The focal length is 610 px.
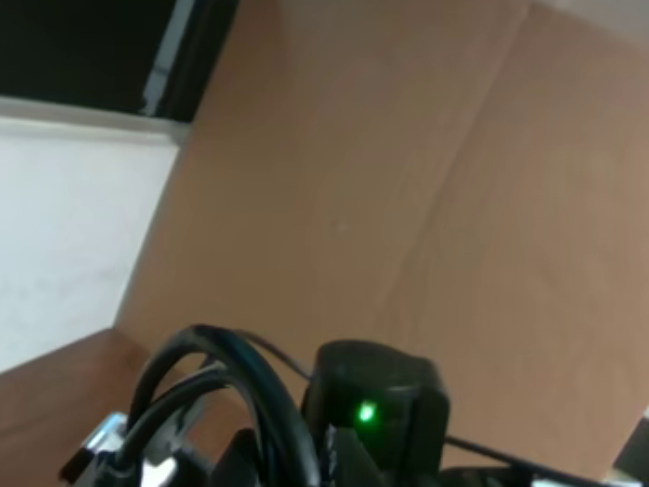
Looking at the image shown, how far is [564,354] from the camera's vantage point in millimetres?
891

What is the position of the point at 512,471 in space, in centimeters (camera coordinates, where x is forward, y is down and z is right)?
(33.3, 12.5, 10.2)

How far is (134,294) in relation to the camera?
1.058m

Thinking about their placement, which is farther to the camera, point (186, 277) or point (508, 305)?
point (186, 277)

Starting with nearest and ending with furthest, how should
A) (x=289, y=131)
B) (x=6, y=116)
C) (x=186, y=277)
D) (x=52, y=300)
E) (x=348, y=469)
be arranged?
(x=348, y=469)
(x=6, y=116)
(x=52, y=300)
(x=289, y=131)
(x=186, y=277)

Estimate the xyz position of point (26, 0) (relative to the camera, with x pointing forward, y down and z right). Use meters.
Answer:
(0.641, -0.264, -0.324)

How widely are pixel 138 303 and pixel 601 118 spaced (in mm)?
791

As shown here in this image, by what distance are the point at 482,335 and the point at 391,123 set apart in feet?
1.131

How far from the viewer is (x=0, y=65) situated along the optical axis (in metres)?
0.648

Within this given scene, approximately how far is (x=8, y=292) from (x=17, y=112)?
23.9 centimetres

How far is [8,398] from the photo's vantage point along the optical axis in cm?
78.2

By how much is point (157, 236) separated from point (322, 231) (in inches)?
11.69

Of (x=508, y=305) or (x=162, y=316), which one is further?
(x=162, y=316)

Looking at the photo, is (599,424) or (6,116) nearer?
(6,116)

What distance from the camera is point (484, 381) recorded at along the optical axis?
92.6 centimetres

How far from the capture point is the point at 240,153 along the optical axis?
3.179 ft

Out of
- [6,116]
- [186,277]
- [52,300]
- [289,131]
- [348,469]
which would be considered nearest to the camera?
[348,469]

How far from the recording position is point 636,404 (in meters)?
0.871

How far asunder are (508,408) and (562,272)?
0.729 ft

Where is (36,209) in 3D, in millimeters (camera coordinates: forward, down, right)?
(729, -42, -357)

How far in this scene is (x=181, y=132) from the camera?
985mm

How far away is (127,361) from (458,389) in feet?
1.776

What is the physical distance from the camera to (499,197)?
88.2 centimetres
